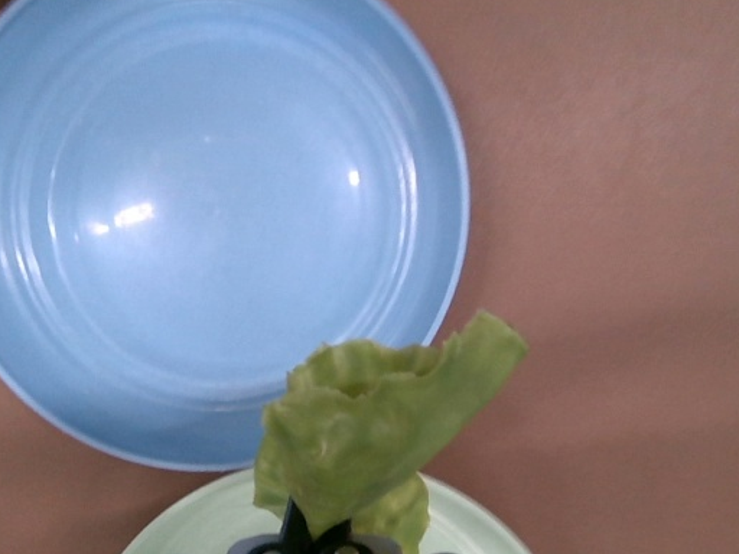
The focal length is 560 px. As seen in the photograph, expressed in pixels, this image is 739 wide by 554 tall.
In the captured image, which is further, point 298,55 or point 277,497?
point 298,55

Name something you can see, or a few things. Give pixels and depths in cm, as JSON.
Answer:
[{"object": "lettuce", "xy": [378, 417], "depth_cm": 12.7}]

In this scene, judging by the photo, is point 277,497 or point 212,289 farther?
point 212,289

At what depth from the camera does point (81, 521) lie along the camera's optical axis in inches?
8.90

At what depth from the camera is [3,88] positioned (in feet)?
0.66

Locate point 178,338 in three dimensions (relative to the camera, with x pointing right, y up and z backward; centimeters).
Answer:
(-7.6, -2.4, -21.9)

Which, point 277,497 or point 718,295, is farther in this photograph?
point 718,295

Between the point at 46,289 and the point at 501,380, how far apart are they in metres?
0.17

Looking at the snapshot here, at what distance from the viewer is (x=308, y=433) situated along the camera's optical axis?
0.13 m

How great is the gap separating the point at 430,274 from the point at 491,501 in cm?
10.0

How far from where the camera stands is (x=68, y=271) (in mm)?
215

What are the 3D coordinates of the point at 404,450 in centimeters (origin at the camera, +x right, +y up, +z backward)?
(0.8, -4.1, -12.9)

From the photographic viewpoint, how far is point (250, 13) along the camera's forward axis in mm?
214

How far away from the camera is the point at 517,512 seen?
0.748 feet

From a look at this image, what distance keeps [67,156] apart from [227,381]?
0.350 ft

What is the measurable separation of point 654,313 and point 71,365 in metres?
0.23

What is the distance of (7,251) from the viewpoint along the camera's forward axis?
20.5 centimetres

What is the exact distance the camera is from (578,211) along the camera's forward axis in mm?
227
